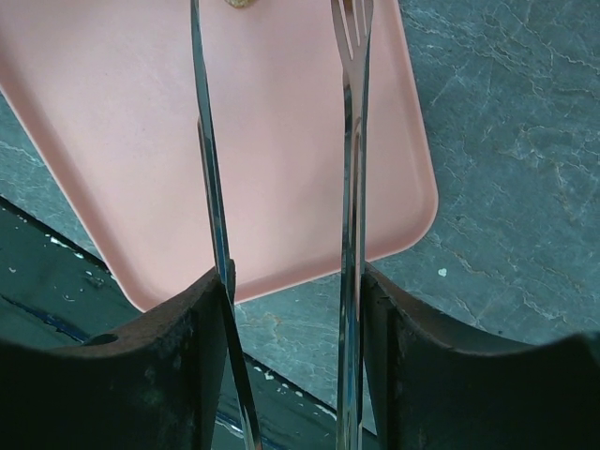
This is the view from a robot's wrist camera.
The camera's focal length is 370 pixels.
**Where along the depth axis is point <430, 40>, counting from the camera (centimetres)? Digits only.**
21.4

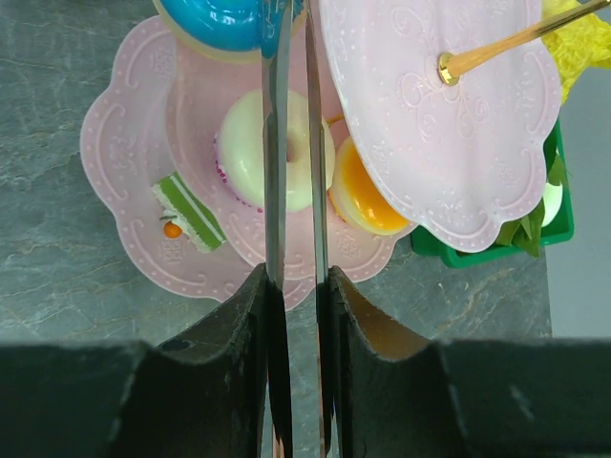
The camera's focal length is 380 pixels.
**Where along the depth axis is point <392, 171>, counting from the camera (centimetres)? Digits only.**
13.7

